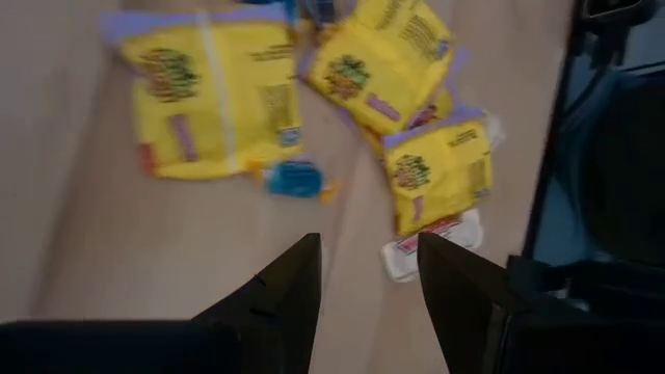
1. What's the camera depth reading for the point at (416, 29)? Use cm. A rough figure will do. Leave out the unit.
19
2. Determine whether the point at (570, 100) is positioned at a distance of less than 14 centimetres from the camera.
nope
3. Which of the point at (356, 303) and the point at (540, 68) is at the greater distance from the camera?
point at (540, 68)
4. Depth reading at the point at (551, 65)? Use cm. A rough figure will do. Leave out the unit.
31
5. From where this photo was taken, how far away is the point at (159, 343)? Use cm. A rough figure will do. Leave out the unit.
4
